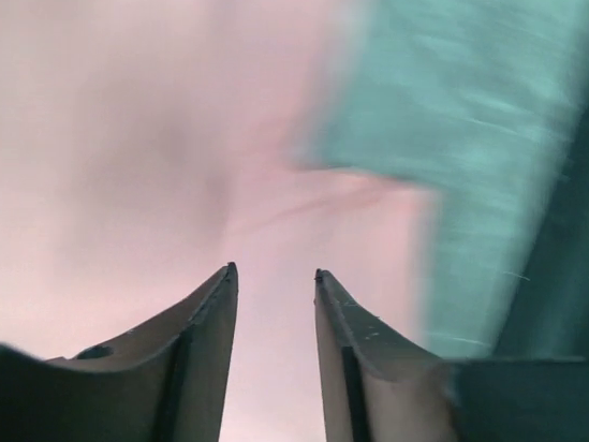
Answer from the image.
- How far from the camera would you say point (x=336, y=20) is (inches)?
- 8.9 inches
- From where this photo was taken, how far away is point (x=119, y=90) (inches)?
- 8.1 inches
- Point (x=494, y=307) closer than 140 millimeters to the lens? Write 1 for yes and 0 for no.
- 0
